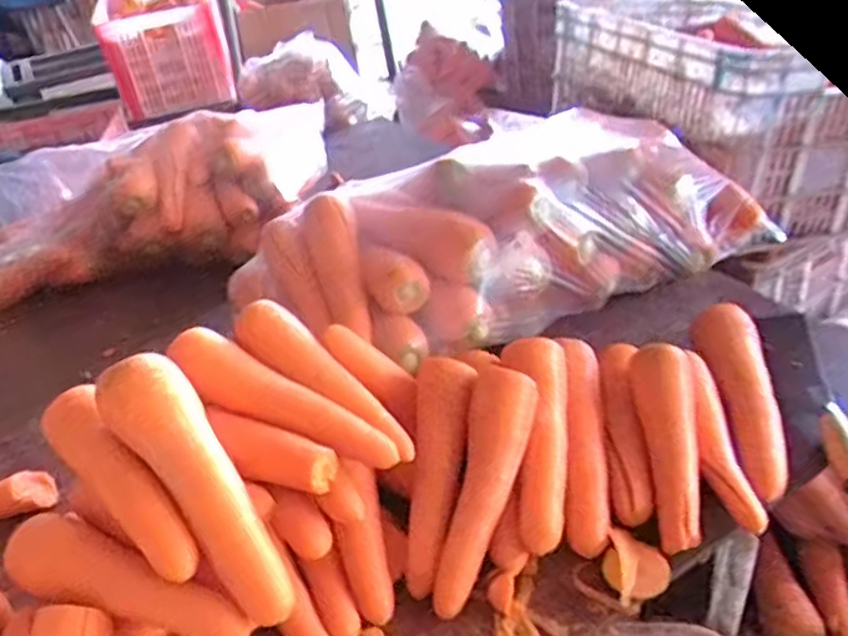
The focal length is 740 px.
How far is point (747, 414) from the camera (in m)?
0.72
